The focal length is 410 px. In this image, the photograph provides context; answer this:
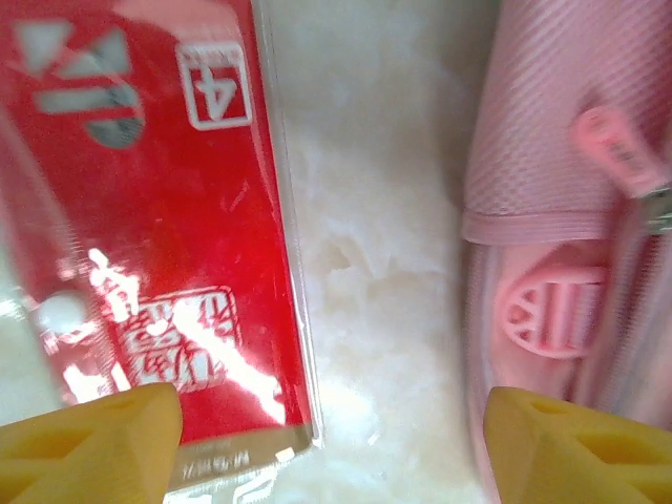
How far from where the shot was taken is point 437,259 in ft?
0.545

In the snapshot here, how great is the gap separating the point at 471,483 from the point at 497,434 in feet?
0.499

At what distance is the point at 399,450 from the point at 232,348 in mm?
100

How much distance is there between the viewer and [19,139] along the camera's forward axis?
10.9 centimetres

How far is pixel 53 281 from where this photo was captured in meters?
0.123

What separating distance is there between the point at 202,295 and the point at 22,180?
0.194 ft

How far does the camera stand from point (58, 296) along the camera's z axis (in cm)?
12.5

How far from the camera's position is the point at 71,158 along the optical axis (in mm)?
113

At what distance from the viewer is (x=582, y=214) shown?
13.9 cm

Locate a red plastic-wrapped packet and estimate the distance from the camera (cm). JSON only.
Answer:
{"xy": [148, 210], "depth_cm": 12.2}

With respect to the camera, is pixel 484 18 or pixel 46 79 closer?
pixel 46 79

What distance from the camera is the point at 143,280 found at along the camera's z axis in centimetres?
12.8

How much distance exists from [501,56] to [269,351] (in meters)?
0.125

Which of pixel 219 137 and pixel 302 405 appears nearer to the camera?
pixel 219 137

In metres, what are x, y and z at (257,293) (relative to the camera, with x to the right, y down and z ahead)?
(-0.024, 0.013, 0.140)

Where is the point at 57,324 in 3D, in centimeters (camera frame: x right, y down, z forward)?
(-8.5, 2.2, 12.8)

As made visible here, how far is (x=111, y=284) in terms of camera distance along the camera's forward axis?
126 mm

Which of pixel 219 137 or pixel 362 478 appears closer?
pixel 219 137
